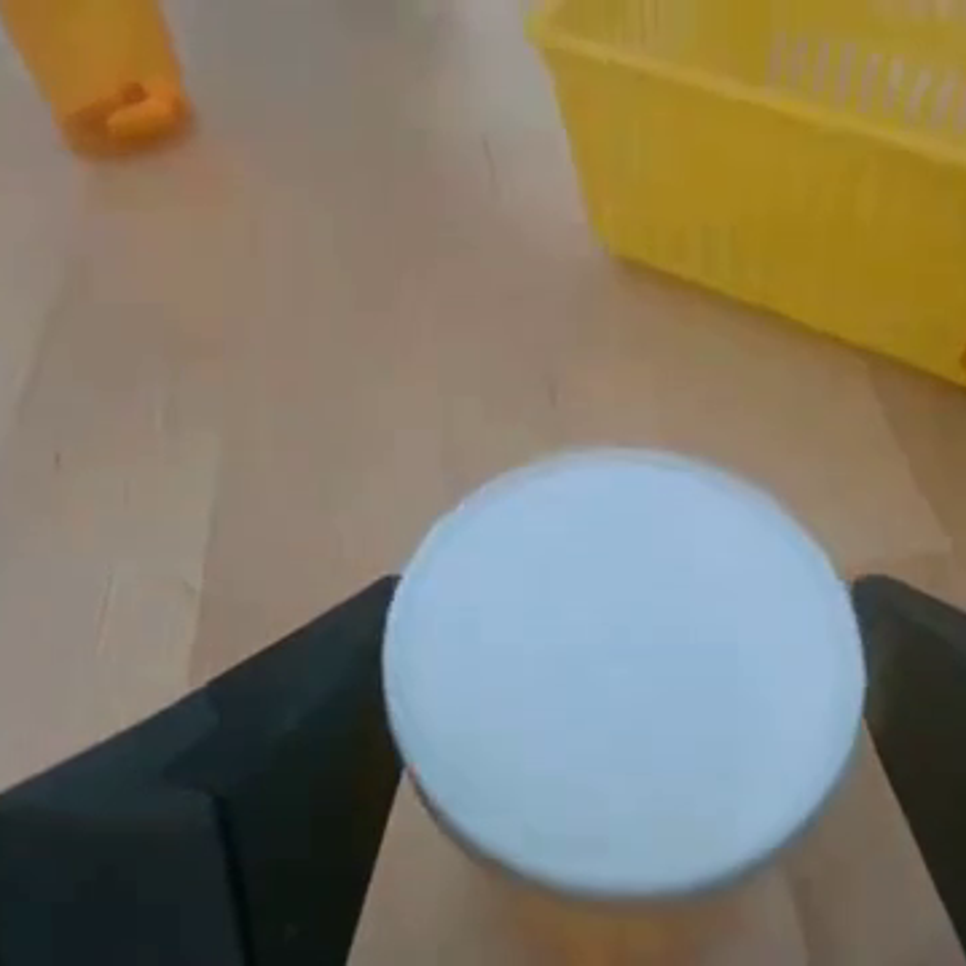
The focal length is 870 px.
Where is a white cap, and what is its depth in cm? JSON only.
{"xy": [623, 656], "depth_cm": 8.1}
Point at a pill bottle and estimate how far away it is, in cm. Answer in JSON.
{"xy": [92, 44], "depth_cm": 23.3}
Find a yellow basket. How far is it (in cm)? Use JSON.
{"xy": [800, 130], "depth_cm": 15.4}
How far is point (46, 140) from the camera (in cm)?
26.1
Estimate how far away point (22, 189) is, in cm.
24.5
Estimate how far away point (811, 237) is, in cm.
17.3
